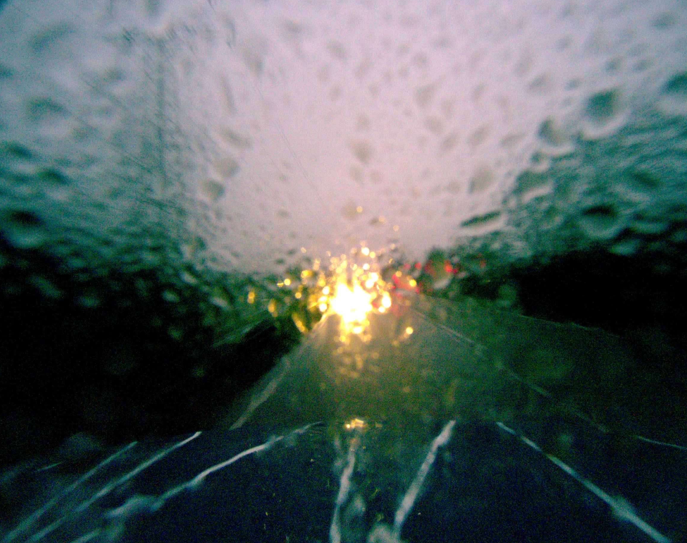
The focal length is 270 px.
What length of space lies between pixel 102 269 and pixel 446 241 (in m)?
20.7

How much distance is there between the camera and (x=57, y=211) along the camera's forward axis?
6038 millimetres

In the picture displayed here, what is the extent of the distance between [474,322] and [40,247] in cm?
1158

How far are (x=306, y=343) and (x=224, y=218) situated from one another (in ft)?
20.2

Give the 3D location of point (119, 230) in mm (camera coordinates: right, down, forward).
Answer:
(-5613, -1013, 7342)

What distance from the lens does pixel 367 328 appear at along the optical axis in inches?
367

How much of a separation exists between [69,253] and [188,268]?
398 centimetres

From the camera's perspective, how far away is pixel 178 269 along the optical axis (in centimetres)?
889

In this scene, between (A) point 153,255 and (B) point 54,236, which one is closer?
(B) point 54,236

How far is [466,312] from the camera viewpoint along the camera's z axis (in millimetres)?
12670

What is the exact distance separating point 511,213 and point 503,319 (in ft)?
81.1

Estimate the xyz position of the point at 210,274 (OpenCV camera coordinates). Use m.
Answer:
(-4.45, 0.12, 9.55)

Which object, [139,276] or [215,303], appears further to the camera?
[215,303]

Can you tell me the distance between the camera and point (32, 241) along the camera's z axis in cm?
559

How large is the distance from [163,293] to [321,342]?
175 inches

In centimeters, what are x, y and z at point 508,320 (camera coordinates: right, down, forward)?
(633, 187, 985)

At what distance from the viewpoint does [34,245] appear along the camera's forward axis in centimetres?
573

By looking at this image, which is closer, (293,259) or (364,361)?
(364,361)

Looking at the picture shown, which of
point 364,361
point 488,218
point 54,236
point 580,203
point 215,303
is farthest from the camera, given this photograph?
point 488,218

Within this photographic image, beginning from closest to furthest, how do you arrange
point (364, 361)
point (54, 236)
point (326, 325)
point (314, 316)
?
point (364, 361), point (54, 236), point (326, 325), point (314, 316)

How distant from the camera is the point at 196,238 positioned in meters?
8.93

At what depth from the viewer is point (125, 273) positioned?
6683 millimetres

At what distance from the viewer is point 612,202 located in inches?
733
